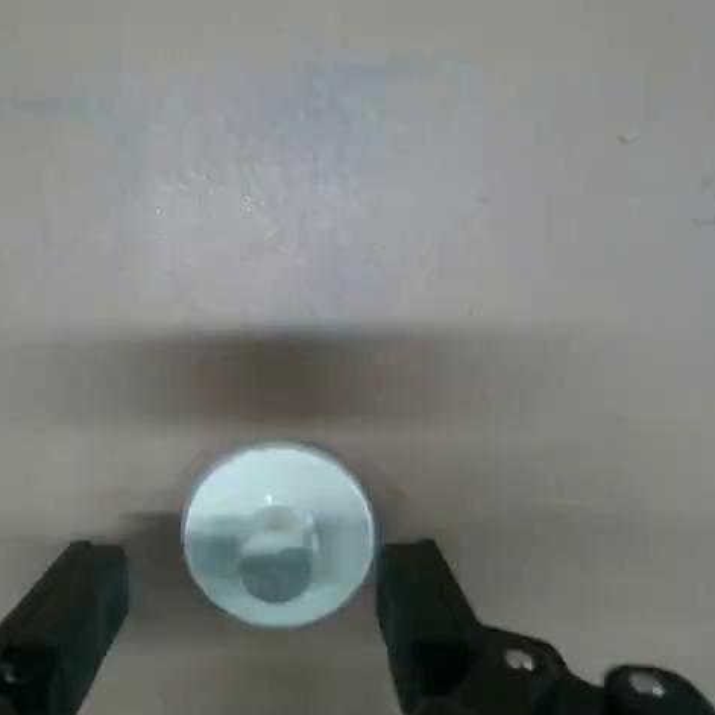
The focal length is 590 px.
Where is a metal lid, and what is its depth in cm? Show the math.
Pixel: (277, 532)
Endpoints: (181, 535), (374, 535)
Span in the image = 374 − 181 = 193 px
Real span ≈ 6.0 cm
Depth = focal length × real span ÷ span in the image = 590 × 6.0 ÷ 193 = 18.3 cm
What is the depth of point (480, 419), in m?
0.188
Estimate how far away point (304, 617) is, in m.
0.185
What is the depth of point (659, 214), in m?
0.180
